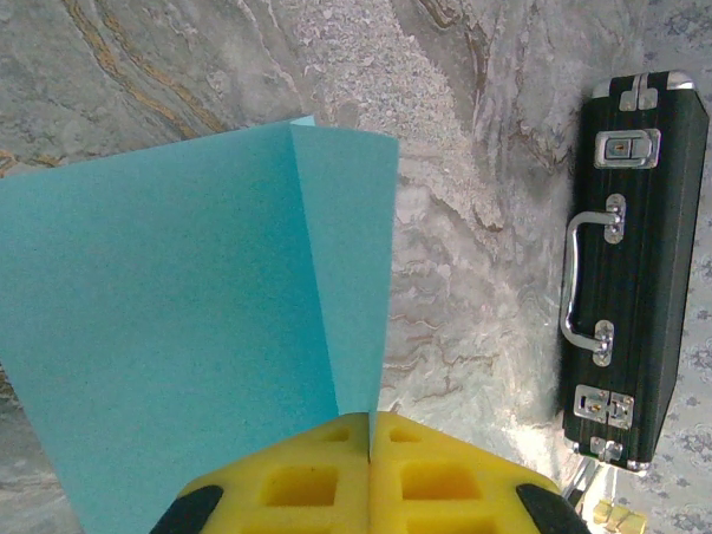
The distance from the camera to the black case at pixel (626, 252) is 331 millimeters.
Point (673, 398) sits 585 millimeters from the camera.
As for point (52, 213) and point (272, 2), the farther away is point (272, 2).
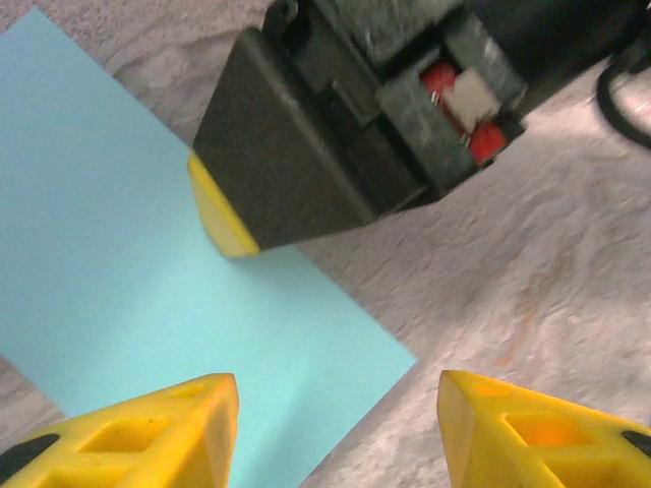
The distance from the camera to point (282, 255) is 168 millimeters.
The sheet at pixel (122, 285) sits 154 millimeters from the camera.
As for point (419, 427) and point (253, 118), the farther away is point (419, 427).
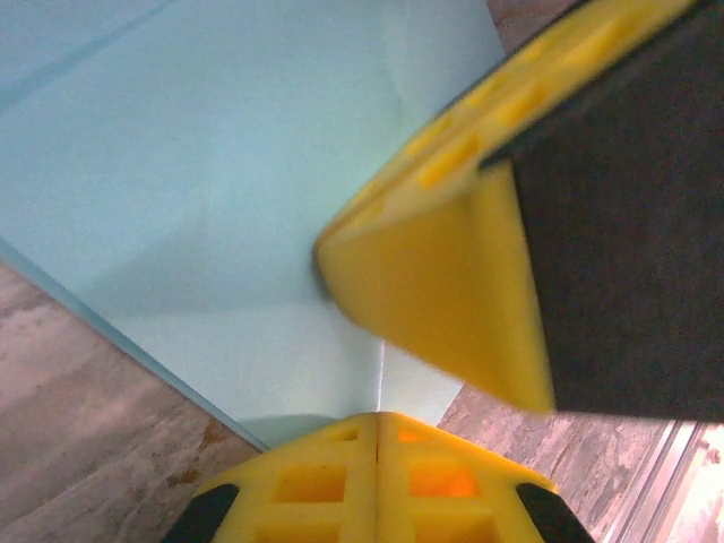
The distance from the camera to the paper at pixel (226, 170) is 68 millimeters.
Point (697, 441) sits 249 millimeters from the camera.
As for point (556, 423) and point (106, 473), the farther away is point (556, 423).
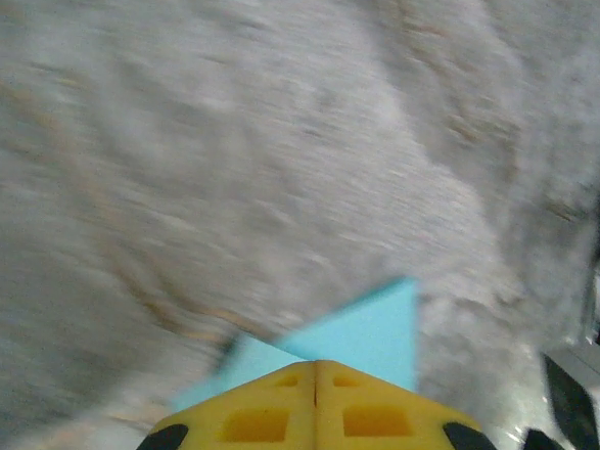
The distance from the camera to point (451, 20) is 149 millimeters.
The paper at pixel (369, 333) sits 147 millimeters from the camera.
